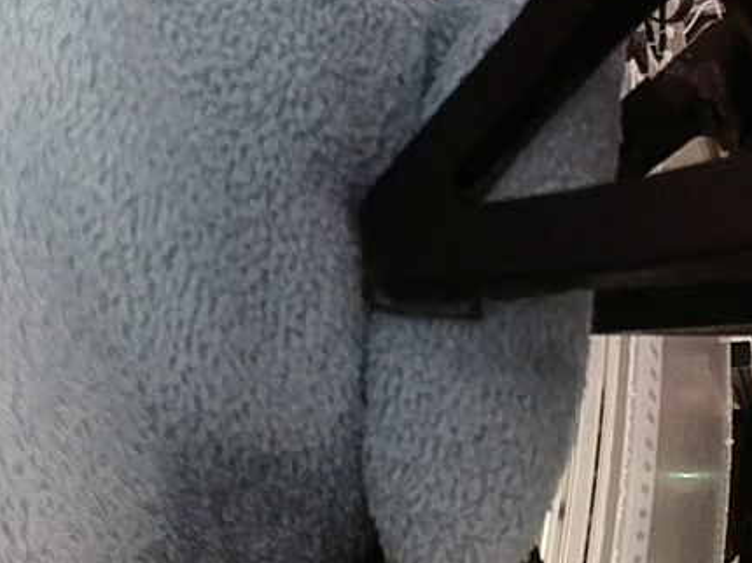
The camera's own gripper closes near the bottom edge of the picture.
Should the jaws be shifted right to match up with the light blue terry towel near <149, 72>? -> no
